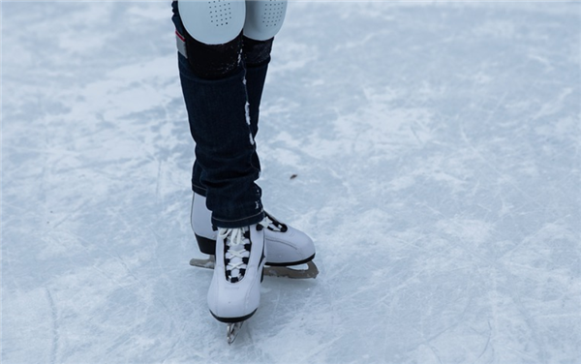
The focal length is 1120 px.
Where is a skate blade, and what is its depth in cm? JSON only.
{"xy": [268, 269], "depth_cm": 246.4}
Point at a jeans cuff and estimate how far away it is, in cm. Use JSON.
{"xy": [239, 221], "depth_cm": 225.9}
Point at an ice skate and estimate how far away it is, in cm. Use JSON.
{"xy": [276, 240], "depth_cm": 240.3}
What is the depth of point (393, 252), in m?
2.508
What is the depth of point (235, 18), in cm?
207.9
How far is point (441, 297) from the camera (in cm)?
235.7
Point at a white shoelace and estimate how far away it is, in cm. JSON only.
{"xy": [235, 252], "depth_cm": 229.5}
